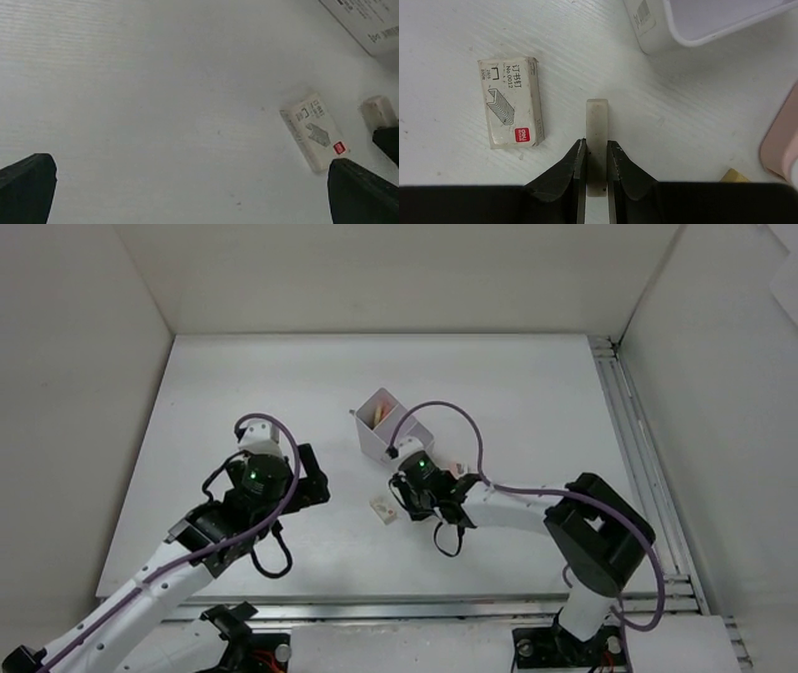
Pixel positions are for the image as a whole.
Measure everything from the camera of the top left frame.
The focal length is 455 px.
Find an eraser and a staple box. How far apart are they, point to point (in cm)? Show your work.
Eraser: pixel (378, 110), depth ≈ 34.9 cm
Staple box: pixel (314, 132), depth ≈ 33.6 cm
Difference across the image ≈ 5.5 cm
Depth difference = 34.9 - 33.6 = 1.3 cm
Straight-line distance = √(difference across the image² + depth difference²) = √(5.5² + 1.3²) = 5.7 cm
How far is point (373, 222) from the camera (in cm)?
10.8
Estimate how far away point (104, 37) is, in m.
0.313
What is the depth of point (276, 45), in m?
0.351
